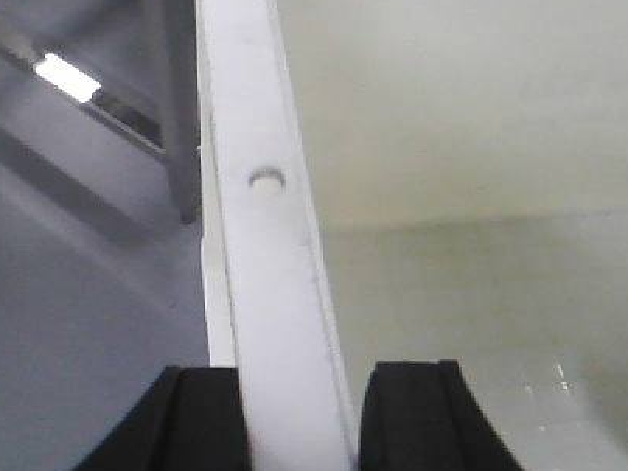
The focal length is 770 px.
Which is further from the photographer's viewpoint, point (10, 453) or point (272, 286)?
point (10, 453)

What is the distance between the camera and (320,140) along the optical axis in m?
0.329

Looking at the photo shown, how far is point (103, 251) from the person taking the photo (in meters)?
1.026

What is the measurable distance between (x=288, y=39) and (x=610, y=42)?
12.8cm

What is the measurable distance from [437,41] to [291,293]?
7.76 inches

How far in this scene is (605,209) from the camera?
0.402 metres

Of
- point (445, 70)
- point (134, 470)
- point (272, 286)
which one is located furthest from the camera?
point (445, 70)

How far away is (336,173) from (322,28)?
8.4 cm

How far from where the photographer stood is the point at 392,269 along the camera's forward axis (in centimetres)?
37.7

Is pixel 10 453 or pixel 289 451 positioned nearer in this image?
pixel 289 451

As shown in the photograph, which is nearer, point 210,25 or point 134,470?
point 134,470

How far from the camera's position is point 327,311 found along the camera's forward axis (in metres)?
0.116

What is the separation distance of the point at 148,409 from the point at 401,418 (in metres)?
0.031

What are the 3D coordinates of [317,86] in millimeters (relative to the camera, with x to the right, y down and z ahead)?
(2, -59, 303)

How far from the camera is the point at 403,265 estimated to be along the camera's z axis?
378 mm

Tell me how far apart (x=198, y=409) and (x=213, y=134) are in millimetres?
53

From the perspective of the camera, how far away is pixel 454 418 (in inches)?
3.69

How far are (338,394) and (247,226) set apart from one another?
0.102 ft

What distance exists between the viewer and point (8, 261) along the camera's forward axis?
1.017 metres

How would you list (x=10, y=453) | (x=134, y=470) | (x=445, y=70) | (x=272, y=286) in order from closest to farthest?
(x=134, y=470) < (x=272, y=286) < (x=445, y=70) < (x=10, y=453)

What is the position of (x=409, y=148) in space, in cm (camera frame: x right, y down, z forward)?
(4.2, -3.9, 34.0)

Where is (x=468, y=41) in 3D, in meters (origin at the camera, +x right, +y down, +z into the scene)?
(0.059, -0.074, 0.290)

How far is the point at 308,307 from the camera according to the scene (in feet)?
0.380
